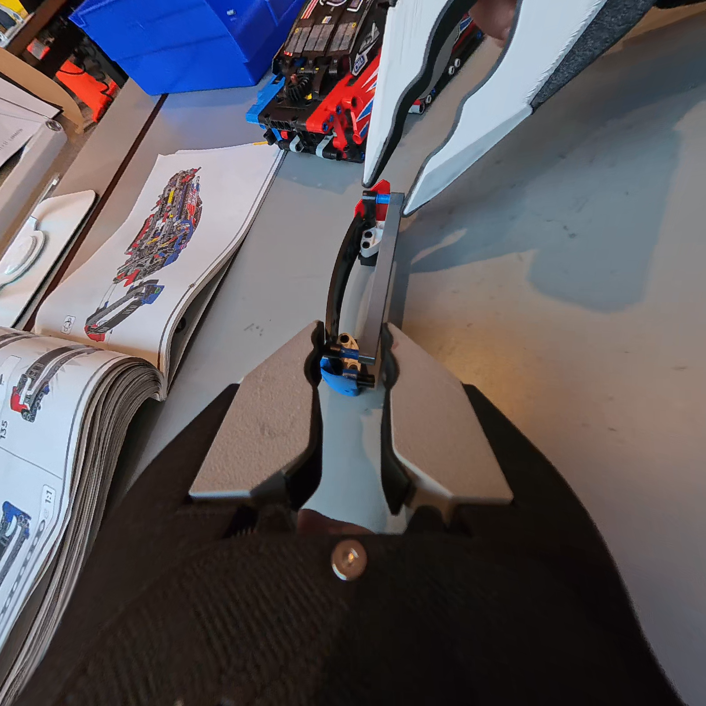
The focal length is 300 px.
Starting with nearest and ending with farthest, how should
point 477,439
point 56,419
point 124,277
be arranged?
point 477,439, point 56,419, point 124,277

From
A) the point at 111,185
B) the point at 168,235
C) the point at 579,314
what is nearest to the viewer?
the point at 579,314

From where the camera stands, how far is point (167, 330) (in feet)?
0.699

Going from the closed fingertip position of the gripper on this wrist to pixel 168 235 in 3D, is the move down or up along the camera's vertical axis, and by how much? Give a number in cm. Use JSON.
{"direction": "up", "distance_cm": 10.0}

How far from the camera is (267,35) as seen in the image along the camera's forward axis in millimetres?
340

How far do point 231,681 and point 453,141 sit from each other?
176 millimetres

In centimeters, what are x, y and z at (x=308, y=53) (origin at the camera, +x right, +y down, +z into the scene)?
(-3.3, -22.1, 21.8)

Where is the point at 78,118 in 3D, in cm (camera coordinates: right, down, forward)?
(-33.2, -28.4, 35.9)

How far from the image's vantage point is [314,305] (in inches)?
8.06

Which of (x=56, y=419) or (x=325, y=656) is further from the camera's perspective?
(x=56, y=419)

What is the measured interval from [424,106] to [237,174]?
0.185 m

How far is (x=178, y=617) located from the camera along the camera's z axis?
0.043 m

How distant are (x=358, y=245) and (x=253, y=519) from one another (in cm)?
15.0

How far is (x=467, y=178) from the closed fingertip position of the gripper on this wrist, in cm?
13.8

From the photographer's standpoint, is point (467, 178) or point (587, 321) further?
point (467, 178)

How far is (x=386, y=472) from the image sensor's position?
7.6 cm

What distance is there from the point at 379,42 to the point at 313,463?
0.912 ft

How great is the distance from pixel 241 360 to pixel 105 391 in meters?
0.080

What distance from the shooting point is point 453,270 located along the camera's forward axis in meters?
0.178

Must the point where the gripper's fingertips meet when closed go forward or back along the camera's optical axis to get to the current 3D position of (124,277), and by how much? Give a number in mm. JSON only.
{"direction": "forward", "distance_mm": 118}

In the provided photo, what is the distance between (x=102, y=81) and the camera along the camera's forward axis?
7.806ft

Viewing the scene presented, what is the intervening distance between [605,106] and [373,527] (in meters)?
0.282

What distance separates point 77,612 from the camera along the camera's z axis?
0.047m

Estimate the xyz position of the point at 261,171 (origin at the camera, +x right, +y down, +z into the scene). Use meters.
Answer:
(-0.089, -0.175, 0.287)

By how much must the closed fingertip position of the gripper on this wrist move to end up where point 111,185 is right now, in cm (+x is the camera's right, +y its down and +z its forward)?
(-32.5, -21.1, 24.8)

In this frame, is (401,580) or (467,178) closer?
(401,580)

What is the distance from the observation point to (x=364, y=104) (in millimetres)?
203
